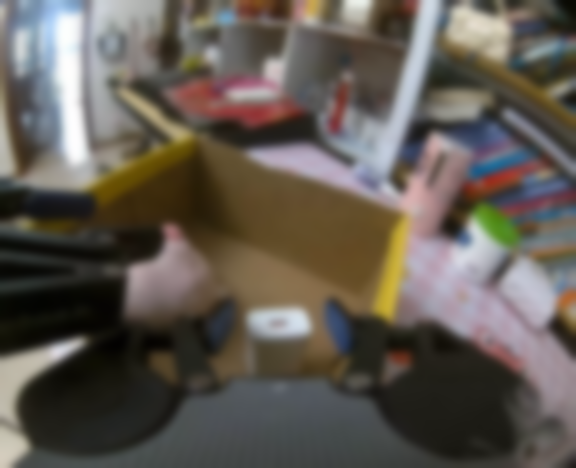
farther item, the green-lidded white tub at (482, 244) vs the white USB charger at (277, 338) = green-lidded white tub
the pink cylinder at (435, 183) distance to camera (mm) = 351
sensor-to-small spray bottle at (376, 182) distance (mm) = 482
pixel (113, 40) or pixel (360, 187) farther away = pixel (113, 40)
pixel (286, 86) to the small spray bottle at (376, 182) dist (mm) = 451
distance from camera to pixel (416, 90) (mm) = 383
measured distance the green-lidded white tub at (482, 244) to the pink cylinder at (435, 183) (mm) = 118
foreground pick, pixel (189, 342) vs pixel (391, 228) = pixel (189, 342)
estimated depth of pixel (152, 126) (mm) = 603
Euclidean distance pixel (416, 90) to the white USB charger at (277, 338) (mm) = 479
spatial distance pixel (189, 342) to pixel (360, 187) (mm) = 477
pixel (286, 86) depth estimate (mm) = 717
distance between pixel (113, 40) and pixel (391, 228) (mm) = 2525
